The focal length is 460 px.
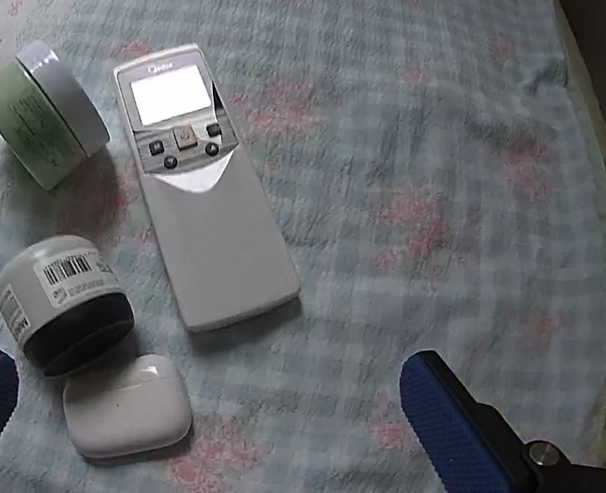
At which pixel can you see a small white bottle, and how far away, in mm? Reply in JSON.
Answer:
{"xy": [64, 304], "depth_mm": 167}

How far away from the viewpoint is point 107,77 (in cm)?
24.0

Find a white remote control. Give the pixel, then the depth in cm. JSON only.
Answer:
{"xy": [205, 194], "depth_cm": 22.1}

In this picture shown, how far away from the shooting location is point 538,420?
221 millimetres

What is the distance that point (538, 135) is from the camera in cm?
26.5

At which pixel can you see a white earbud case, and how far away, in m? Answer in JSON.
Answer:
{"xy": [126, 417], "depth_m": 0.187}

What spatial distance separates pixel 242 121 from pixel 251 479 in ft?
0.595

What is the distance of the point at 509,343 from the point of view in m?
0.228

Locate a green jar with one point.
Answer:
[41, 115]

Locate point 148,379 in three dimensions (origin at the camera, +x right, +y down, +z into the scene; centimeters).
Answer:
(-6.8, 6.2, 19.3)

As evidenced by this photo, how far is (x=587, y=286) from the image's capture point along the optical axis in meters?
0.246

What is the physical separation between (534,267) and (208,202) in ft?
0.610

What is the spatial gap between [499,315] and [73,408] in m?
0.219

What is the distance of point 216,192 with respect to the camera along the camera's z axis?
0.728 ft

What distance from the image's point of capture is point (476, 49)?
0.283 meters

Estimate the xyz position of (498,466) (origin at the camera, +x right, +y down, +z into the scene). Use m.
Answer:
(0.040, 0.042, 0.075)

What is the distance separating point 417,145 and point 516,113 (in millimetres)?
84

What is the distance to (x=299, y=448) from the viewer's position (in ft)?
0.660
